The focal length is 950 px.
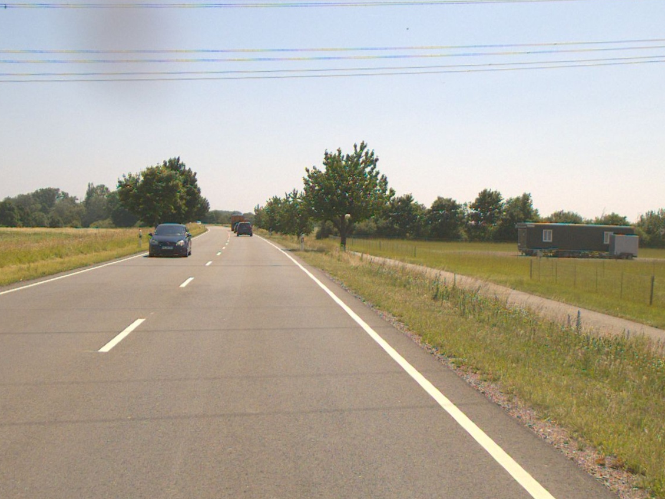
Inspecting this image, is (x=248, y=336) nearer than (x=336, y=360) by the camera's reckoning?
No

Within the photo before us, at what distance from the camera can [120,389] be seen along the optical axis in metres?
8.76

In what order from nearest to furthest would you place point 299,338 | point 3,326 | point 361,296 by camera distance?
point 299,338
point 3,326
point 361,296

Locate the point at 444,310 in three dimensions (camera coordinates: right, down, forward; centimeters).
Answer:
(215, 112, 1843)

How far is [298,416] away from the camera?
767cm

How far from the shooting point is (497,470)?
610cm

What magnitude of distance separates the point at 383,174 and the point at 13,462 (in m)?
53.9

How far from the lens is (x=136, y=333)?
1340 centimetres

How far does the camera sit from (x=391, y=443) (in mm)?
6794

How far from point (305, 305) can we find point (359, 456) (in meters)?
12.0

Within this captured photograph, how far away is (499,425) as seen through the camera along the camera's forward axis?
24.7 feet

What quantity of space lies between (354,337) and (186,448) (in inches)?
262

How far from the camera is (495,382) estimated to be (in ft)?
32.2

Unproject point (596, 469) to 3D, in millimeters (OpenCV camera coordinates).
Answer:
(1722, 1364, 6313)

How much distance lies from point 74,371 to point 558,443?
203 inches

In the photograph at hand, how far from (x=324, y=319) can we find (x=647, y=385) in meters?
6.55

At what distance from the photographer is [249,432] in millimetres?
7021

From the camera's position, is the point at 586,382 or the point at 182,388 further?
the point at 586,382

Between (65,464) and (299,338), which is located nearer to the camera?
(65,464)

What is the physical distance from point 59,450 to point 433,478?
2.52m

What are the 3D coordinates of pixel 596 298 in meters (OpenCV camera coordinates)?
(9.54, 1.69, 34.87)

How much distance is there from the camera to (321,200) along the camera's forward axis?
57459 mm

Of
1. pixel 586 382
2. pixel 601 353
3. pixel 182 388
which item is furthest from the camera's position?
pixel 601 353
